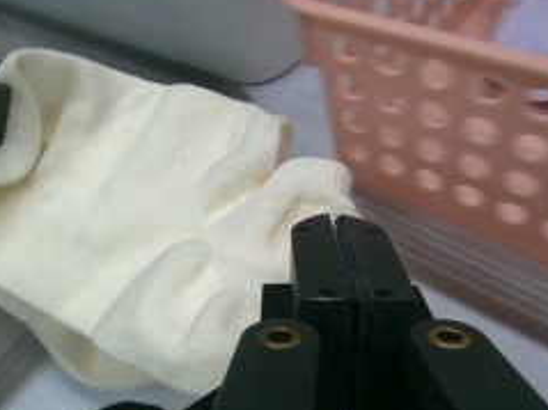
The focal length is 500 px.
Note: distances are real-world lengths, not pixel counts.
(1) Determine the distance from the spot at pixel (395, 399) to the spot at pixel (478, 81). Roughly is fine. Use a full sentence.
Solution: In the real scene, the spot at pixel (395, 399) and the spot at pixel (478, 81) are separated by 9 cm, point to point.
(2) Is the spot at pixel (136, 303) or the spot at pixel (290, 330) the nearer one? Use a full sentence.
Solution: In this photo, of the spot at pixel (136, 303) and the spot at pixel (290, 330), the one closer to the camera is the spot at pixel (290, 330).
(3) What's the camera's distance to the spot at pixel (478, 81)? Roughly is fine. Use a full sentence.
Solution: From the lens, the spot at pixel (478, 81) is about 13 cm away.
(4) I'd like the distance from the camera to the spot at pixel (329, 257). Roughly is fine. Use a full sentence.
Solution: Along the camera's viewing axis, the spot at pixel (329, 257) is 9 cm out.
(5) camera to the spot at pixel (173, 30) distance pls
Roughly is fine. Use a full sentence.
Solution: Relative to the camera, the spot at pixel (173, 30) sits at a depth of 26 cm.
